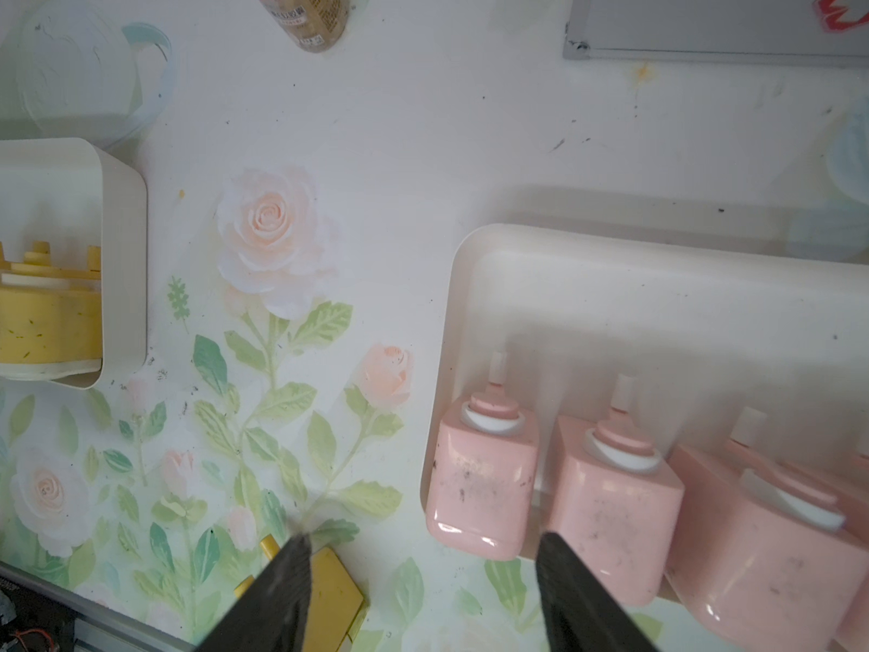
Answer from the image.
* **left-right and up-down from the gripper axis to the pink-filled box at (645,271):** 13.9 centimeters right and 2.1 centimeters up
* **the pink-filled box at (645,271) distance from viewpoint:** 23.2 centimeters
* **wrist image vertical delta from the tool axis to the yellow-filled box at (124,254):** 1.2 centimeters up
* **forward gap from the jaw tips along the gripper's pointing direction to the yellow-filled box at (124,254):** 23.9 centimeters
